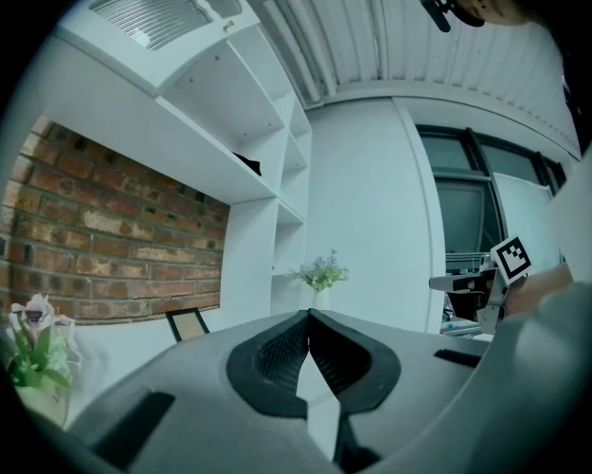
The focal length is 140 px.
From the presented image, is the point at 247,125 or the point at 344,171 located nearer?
the point at 247,125

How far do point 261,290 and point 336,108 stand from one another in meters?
1.778

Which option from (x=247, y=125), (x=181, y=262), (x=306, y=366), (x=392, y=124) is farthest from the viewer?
(x=392, y=124)

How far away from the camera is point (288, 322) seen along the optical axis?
3.33 inches

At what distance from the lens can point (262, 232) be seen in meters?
0.465

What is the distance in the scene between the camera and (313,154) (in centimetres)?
115.4

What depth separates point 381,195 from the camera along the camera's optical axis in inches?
34.38

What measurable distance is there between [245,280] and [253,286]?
0.038 metres

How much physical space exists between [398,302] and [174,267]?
3.683ft

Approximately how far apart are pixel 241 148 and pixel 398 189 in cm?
99.3

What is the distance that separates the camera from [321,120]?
1.213 m

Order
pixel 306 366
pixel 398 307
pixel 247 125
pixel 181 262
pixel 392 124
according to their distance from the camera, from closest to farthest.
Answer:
pixel 306 366, pixel 181 262, pixel 247 125, pixel 398 307, pixel 392 124

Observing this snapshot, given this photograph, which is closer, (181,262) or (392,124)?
(181,262)

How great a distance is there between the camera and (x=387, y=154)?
0.901 m

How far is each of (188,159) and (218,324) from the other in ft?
1.770

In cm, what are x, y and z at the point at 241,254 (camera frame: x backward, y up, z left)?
(-48.5, -6.1, 19.3)

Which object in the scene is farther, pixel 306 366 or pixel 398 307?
pixel 398 307

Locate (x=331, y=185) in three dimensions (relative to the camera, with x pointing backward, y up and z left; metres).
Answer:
(-1.029, 0.392, -0.270)

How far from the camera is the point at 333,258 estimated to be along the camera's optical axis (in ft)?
1.661

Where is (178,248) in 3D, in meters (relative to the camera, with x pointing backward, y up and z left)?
(-0.423, -0.040, 0.410)

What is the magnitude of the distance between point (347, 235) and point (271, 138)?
2.336 feet

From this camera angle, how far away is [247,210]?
50.9 cm

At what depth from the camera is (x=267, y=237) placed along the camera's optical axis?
0.454m
